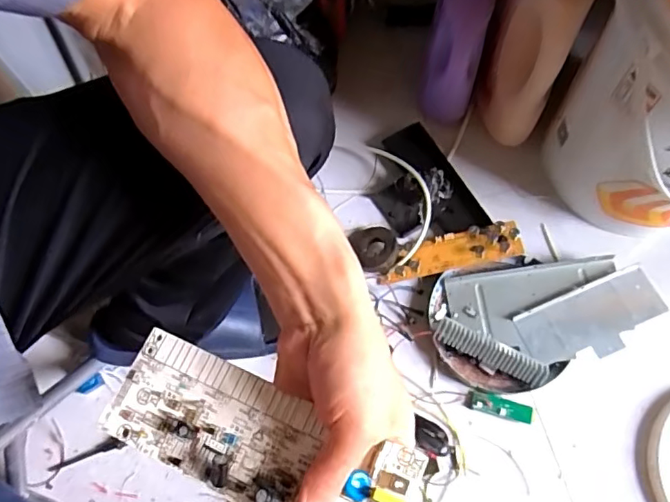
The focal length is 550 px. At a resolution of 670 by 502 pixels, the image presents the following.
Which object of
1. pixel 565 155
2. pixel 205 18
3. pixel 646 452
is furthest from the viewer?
pixel 565 155

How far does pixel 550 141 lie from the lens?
807 mm

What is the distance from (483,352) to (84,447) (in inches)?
21.43

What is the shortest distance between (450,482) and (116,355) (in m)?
0.46

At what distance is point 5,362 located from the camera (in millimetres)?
418

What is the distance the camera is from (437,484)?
695mm

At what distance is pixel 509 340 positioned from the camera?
75.2 cm

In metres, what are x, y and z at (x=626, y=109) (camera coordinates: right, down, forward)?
(0.336, -0.163, 0.630)

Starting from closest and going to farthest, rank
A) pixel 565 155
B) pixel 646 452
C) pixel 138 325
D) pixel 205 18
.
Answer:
pixel 205 18
pixel 138 325
pixel 646 452
pixel 565 155

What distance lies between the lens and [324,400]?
0.958ft

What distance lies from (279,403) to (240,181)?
13.7 cm

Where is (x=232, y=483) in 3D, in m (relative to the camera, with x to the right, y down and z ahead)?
(-0.060, 0.136, 0.318)

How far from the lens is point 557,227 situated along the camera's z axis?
2.747 ft

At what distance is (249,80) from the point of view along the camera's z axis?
0.33m

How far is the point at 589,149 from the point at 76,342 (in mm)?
765

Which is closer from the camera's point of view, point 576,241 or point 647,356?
point 647,356

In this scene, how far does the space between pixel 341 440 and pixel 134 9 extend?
26.7 centimetres

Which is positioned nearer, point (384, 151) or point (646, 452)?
point (646, 452)

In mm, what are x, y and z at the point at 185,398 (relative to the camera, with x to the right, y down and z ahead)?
(-93, 92, 341)

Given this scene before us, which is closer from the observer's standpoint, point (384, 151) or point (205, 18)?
point (205, 18)

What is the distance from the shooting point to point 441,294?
2.591 ft

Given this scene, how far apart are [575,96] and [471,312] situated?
1.072 ft

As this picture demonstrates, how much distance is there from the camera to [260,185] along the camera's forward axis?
32.2cm
